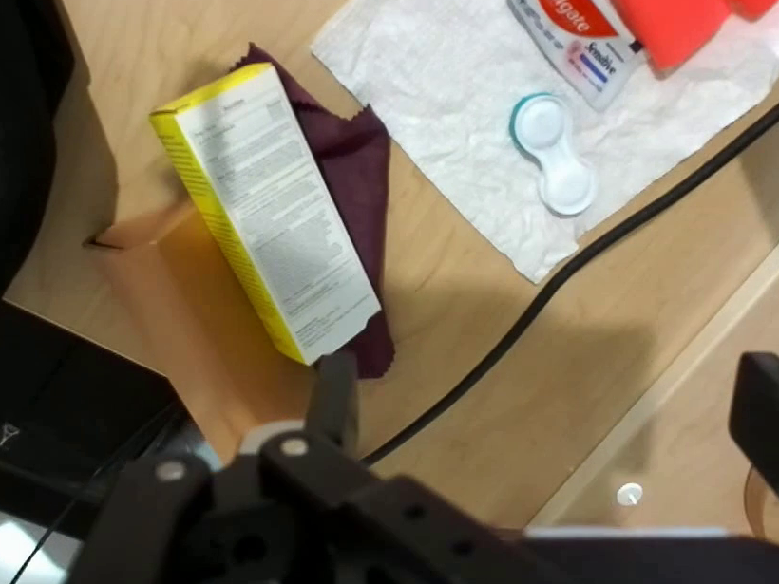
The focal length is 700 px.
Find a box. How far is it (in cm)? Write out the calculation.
Location: (227, 130)
Opposite edges: (219, 243), (327, 189)
Span in pixels = √((327 - 219)² + (243 - 189)²) = 121 px
Real span ≈ 5.5 cm
Depth = focal length × real span / span in pixels = 700 × 5.5 / 121 = 31.8 cm
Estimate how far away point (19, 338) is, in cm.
92.1
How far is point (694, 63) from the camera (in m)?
0.36
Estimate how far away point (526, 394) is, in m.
0.44
